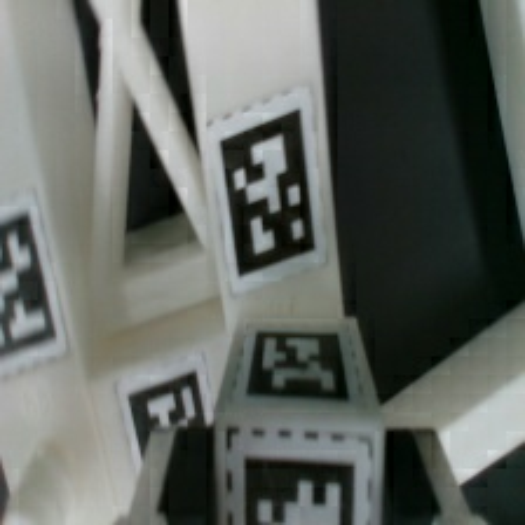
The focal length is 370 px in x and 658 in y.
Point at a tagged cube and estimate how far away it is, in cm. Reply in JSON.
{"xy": [298, 437], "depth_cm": 6.3}
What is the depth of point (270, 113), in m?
0.087
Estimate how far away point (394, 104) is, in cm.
17.9
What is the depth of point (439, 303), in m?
0.195
